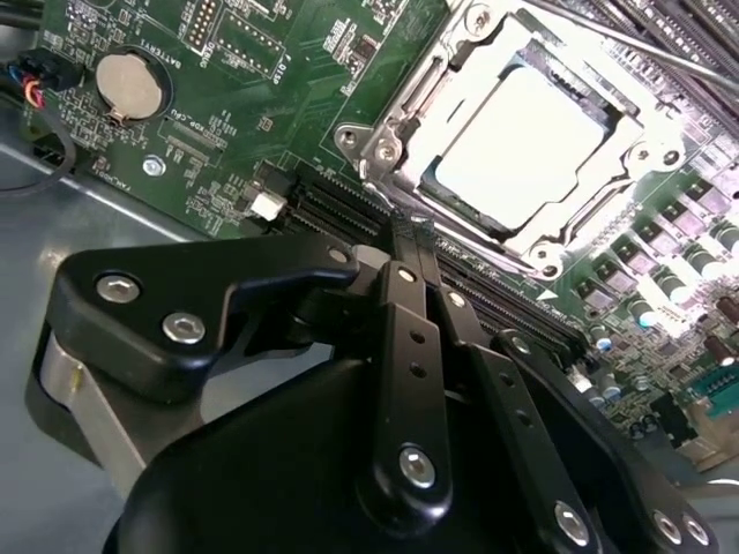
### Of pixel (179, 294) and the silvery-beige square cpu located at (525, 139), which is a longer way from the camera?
The silvery-beige square cpu located at (525, 139) sits farther back.

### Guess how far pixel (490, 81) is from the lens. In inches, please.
Maybe 5.3 in.

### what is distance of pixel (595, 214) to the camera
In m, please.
Looks like 0.161 m.

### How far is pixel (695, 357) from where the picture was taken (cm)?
It's 20.4 cm away.

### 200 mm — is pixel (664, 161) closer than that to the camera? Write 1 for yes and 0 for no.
1

